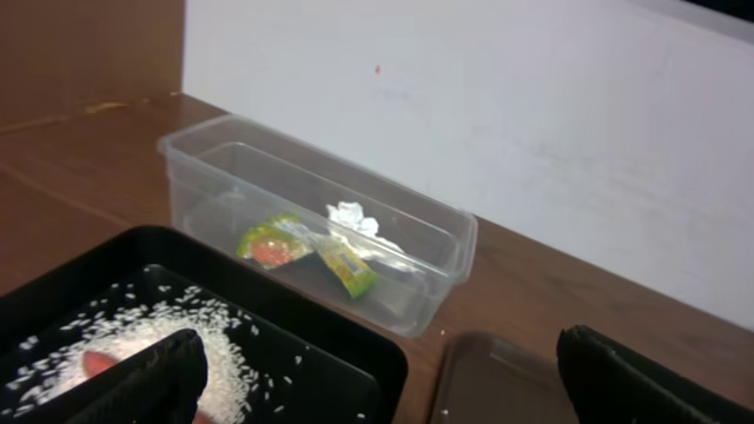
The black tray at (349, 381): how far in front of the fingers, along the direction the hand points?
Around 15.6cm
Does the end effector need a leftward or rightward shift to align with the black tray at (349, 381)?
Left
